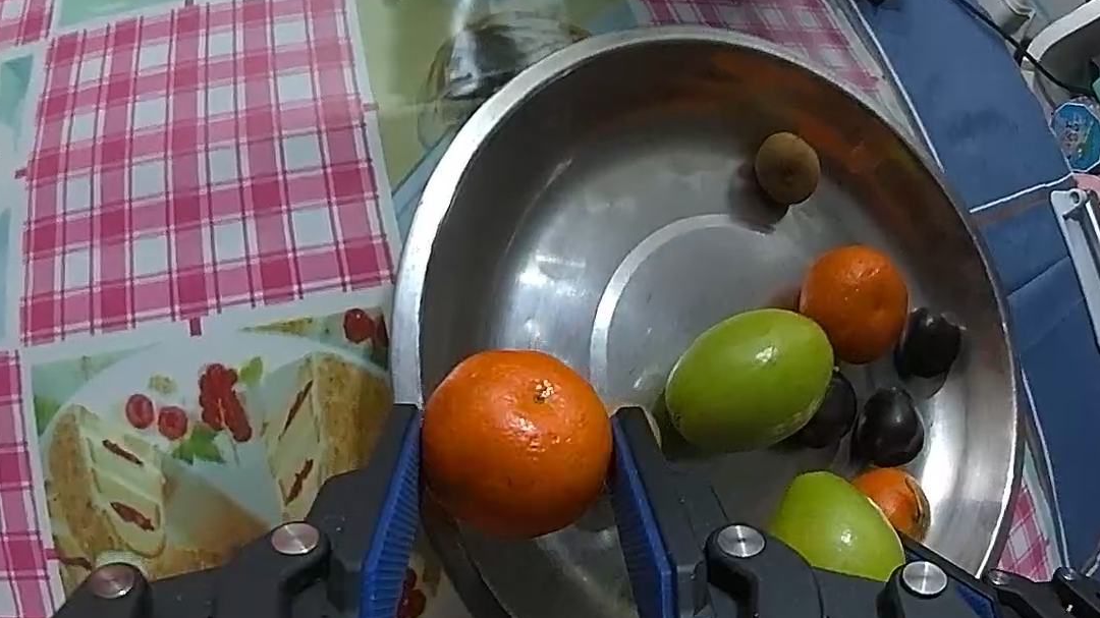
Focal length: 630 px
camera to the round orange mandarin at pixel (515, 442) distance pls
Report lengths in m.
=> Roughly 0.100 m from the viewpoint.
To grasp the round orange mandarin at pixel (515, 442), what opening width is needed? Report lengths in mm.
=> About 33 mm across.
